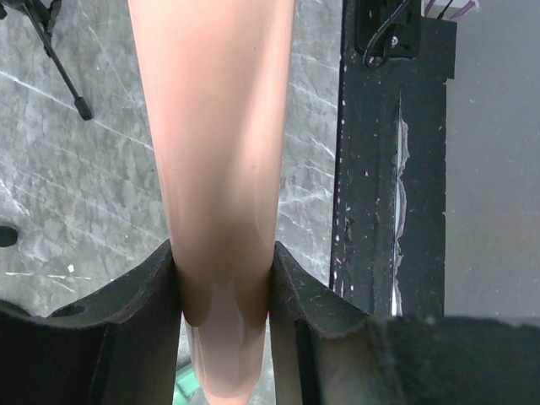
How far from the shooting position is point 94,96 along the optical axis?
1.165 ft

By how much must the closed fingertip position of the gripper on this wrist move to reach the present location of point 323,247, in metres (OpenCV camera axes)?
(0.070, 0.028, 0.227)

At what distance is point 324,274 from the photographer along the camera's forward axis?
37.3 centimetres

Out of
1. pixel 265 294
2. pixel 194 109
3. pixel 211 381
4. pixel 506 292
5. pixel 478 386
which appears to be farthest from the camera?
pixel 506 292

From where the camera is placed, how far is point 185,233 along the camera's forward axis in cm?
9.6

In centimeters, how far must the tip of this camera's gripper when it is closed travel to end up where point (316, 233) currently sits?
23.7

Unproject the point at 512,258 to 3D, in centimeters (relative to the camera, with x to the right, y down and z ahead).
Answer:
(25.6, 6.0, 40.1)

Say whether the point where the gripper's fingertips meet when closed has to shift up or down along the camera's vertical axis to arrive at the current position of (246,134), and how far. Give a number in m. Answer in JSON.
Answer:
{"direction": "up", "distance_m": 0.033}

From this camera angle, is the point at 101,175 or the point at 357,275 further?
the point at 357,275

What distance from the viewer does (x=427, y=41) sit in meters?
0.41

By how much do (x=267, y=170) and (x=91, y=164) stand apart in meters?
0.32

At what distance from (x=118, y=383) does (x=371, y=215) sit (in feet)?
1.14

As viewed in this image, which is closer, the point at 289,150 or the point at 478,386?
the point at 478,386

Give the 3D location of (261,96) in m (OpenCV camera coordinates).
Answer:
(-0.002, -0.022, 0.075)

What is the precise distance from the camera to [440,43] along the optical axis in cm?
41.1

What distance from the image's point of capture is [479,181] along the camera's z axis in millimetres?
403

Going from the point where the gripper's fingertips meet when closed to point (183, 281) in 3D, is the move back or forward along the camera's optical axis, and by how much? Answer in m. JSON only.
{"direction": "back", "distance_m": 0.036}

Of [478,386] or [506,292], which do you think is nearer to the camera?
[478,386]

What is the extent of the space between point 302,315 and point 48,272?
0.34 m

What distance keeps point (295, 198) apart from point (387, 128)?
0.411 ft

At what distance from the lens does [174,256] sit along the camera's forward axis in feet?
0.36

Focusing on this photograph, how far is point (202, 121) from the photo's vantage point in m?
0.07

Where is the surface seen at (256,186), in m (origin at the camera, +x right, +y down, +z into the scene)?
(-0.004, -0.004, 0.089)

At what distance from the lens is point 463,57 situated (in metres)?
0.41

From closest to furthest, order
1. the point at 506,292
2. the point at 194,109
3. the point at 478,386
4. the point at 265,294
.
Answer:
the point at 478,386
the point at 194,109
the point at 265,294
the point at 506,292

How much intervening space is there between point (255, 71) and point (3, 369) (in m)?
0.06

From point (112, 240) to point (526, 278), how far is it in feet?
1.41
